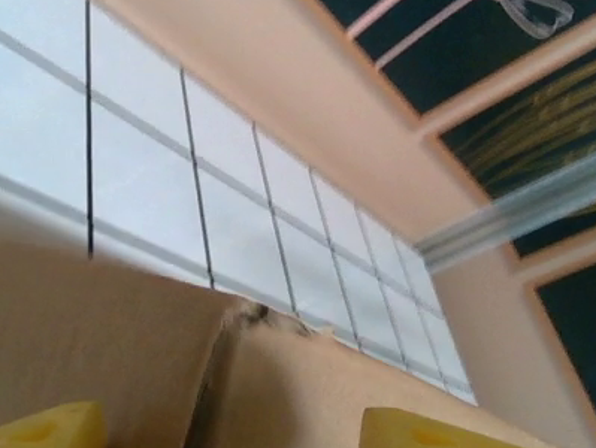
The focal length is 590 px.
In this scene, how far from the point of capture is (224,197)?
1.474ft

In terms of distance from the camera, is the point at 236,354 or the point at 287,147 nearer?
the point at 236,354

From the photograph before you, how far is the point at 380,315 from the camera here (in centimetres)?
61.4

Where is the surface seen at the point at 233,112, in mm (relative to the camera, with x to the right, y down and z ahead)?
(-60, -102, 538)

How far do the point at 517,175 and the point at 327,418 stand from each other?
0.776 meters

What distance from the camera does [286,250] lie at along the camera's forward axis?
49.7cm

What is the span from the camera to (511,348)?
0.824 meters

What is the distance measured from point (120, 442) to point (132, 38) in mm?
403

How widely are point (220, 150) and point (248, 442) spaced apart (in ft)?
1.317

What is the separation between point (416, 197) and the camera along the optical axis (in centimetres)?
81.3

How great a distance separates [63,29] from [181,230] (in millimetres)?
152

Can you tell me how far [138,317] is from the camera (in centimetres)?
10.8

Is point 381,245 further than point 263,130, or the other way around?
point 381,245

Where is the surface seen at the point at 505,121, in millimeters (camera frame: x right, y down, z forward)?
(239, -119, 719)

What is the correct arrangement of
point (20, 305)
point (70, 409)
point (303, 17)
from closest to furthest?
point (70, 409)
point (20, 305)
point (303, 17)

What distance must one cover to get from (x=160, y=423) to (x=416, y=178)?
0.712 m

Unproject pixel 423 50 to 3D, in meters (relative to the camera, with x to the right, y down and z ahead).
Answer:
(0.121, -0.170, 0.594)

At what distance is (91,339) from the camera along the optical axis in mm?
113

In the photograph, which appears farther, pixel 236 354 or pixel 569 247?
pixel 569 247

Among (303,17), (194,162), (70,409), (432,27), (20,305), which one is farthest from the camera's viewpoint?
(432,27)

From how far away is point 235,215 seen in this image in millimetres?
451

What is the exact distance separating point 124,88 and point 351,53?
10.02 inches

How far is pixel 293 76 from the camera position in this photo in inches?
22.84
